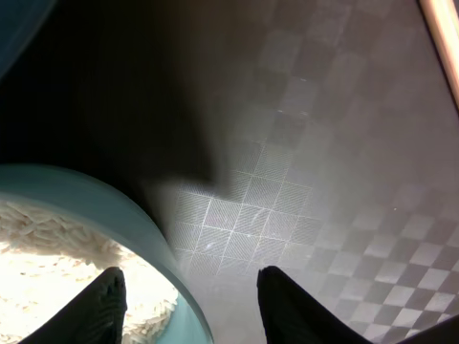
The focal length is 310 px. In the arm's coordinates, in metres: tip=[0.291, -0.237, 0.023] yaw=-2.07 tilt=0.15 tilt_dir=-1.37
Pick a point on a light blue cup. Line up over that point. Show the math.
Light blue cup: at (82, 195)
Where the gripper would land: (181, 230)
Gap right in the image: about -0.030 m
Gap up in the image: about 0.028 m
Image right, in the arm's axes = (cos(yaw), sin(yaw)) = (cos(-2.07), sin(-2.07)) = (-0.479, -0.878)
Image up, in the arm's axes = (-sin(yaw), cos(yaw)) = (0.878, -0.479)
Move = gap right * image right + gap up * image up = -0.030 * (-0.479, -0.878) + 0.028 * (0.878, -0.479) = (0.039, 0.013) m
New position = tip + move = (0.291, -0.237) + (0.039, 0.013) = (0.330, -0.224) m
Length of the move = sqrt(0.039^2 + 0.013^2) = 0.041 m
Lined up before the move (within 0.02 m)? 0.041 >= 0.02, so no
